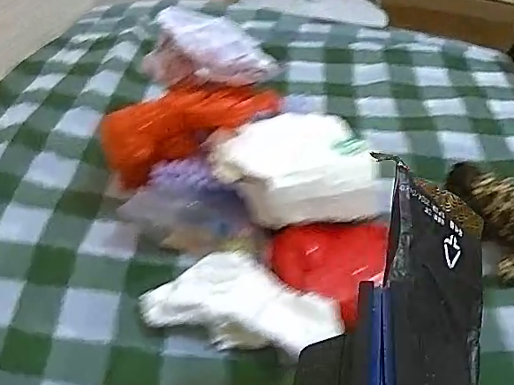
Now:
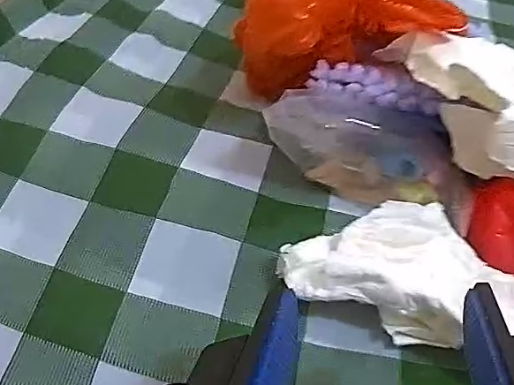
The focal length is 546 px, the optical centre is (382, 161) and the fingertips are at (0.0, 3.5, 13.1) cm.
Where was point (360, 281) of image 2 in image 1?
[190, 309]
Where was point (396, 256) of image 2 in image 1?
[217, 289]
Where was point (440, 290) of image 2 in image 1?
[245, 309]
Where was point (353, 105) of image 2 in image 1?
[181, 191]
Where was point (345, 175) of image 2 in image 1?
[188, 238]
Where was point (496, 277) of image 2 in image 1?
[284, 296]
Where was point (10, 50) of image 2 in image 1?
out of view
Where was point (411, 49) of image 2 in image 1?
[215, 144]
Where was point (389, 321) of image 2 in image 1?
[212, 334]
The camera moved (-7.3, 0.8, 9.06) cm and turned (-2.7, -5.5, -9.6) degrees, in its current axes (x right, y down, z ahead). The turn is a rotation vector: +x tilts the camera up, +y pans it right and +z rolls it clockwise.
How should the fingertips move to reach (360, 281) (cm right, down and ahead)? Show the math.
In image 1: (190, 309)
Lens distortion: too large to triangulate
Depth ≈ 17.5 cm
Right of the camera = (x − centre x) × depth ÷ focal length = (360 − 382) × 17.5 ÷ 546 = -0.7 cm
Down from the camera = (y − centre y) × depth ÷ focal length = (281 − 161) × 17.5 ÷ 546 = 3.8 cm
From the fingertips = (right, down, depth) − fingertips = (-0.7, 3.8, 17.5) − (0.0, 3.5, 13.1) = (-0.7, 0.3, 4.4) cm
If I closed now, would that point be between the fingertips? no
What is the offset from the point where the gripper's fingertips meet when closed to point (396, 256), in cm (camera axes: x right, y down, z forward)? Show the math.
In image 1: (217, 289)
Lens distortion: too large to triangulate
Depth ≈ 18.1 cm
Right of the camera = (x − centre x) × depth ÷ focal length = (396 − 382) × 18.1 ÷ 546 = 0.5 cm
Down from the camera = (y − centre y) × depth ÷ focal length = (256 − 161) × 18.1 ÷ 546 = 3.1 cm
From the fingertips = (right, down, depth) − fingertips = (0.5, 3.1, 18.1) − (0.0, 3.5, 13.1) = (0.5, -0.4, 5.0) cm
If I closed now, would that point be between the fingertips? no
